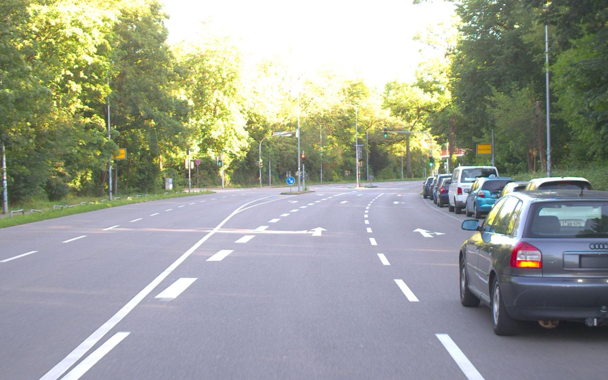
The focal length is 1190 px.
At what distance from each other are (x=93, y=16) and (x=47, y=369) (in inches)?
2399

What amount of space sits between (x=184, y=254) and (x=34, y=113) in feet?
92.5

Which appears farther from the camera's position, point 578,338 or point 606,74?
point 606,74

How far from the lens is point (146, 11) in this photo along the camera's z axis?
79.7 m

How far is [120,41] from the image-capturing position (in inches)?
2771

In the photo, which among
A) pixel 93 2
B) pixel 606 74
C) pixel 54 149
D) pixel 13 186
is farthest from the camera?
pixel 93 2

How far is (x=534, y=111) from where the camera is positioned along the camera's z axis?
5936 cm

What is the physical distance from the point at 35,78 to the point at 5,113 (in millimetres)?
2020

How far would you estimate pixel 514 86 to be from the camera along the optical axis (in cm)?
7386

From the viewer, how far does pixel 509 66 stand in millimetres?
71180

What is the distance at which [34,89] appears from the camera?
45.6m

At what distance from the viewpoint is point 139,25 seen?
256ft

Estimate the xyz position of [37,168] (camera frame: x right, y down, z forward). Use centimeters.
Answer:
(-1208, -98, 5399)

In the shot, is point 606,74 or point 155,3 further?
point 155,3

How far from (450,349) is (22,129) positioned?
43.4 meters

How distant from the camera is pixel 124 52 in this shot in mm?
73014

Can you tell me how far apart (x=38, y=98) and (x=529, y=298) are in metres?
44.5

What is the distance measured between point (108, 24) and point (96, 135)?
647 cm

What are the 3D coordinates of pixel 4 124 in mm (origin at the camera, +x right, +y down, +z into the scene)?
(-11596, -2513, 46118)

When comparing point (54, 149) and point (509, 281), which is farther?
point (54, 149)

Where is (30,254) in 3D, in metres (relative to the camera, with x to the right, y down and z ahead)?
(-5.00, 1.18, 21.76)

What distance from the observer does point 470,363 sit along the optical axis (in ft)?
31.9

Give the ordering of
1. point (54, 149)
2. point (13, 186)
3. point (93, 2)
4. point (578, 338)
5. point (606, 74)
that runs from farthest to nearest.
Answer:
point (93, 2)
point (54, 149)
point (13, 186)
point (606, 74)
point (578, 338)
